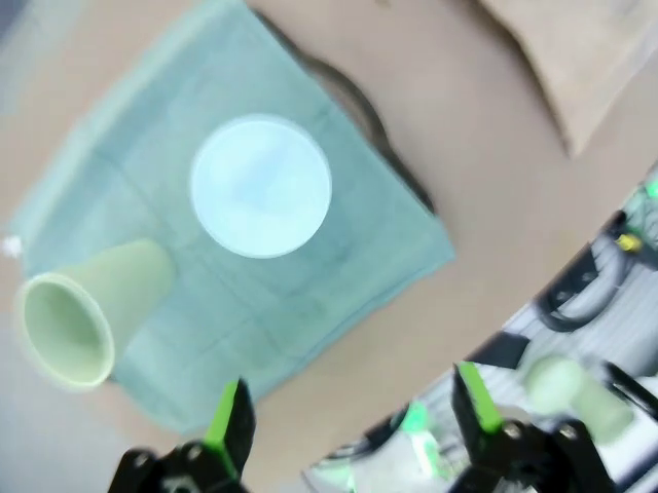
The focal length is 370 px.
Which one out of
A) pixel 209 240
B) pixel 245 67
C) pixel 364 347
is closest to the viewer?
pixel 245 67

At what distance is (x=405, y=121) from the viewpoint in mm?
330

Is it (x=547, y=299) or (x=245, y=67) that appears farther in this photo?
(x=547, y=299)

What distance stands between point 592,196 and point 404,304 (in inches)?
10.38

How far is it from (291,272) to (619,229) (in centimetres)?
55.2

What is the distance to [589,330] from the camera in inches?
23.18

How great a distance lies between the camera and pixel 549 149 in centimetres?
34.4

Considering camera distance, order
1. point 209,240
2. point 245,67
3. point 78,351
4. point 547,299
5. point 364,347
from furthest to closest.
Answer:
point 547,299 → point 364,347 → point 209,240 → point 245,67 → point 78,351

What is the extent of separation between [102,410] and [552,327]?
72.3 cm

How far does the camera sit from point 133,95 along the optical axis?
0.296 m

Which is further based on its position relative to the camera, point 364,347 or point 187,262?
point 364,347

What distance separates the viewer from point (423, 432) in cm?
60.8

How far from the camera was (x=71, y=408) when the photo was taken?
40.2cm

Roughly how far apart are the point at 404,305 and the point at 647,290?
601mm

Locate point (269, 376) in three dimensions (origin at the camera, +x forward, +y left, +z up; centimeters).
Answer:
(38.3, 7.0, -11.9)

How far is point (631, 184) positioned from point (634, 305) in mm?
372

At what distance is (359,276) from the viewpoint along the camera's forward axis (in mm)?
357

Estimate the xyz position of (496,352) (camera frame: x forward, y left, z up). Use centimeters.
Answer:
(57.9, -27.3, -14.7)

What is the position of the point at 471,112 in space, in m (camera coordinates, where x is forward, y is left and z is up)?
(0.330, -0.135, 0.153)

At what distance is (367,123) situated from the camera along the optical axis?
325 millimetres

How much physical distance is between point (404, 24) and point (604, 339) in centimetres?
67.5

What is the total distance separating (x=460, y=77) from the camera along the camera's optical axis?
1.048ft

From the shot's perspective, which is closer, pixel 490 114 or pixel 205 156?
pixel 205 156
